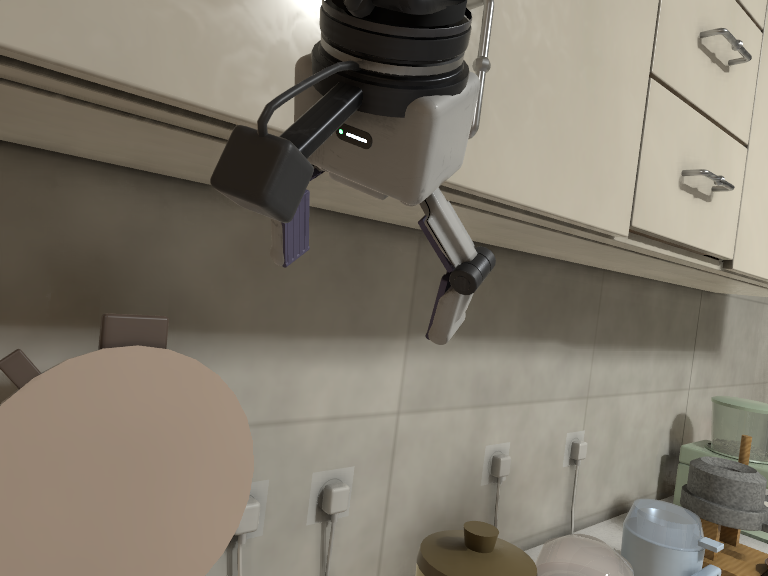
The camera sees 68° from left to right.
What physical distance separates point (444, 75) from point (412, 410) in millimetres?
778

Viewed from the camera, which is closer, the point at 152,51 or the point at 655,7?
the point at 152,51

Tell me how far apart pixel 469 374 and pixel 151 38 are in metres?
0.82

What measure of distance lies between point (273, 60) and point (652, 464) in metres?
1.60

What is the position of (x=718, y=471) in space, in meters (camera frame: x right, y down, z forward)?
(0.729, 0.400, 1.240)

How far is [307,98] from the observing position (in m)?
0.25

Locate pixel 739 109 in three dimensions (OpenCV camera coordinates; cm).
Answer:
(60.9, -30.6, 97.4)

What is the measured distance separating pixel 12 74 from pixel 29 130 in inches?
6.65

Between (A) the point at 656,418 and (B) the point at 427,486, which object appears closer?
(B) the point at 427,486

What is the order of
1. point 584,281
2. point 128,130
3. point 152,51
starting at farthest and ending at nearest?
point 584,281 > point 128,130 > point 152,51

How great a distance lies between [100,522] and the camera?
505 millimetres

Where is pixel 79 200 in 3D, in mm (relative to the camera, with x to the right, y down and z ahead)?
(-321, -92, 600)

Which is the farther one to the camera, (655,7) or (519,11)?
(655,7)

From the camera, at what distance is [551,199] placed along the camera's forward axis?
2.085 feet

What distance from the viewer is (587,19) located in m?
0.65

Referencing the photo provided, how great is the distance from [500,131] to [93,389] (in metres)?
0.45

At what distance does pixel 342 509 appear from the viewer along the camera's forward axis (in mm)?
842

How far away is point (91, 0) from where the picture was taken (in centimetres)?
32.3

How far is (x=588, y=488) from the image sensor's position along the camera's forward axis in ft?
4.50

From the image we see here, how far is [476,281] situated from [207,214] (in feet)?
1.64

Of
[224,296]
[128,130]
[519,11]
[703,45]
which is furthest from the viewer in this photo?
[703,45]

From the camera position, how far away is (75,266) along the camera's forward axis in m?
0.60

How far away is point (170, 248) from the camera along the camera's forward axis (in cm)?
66.6
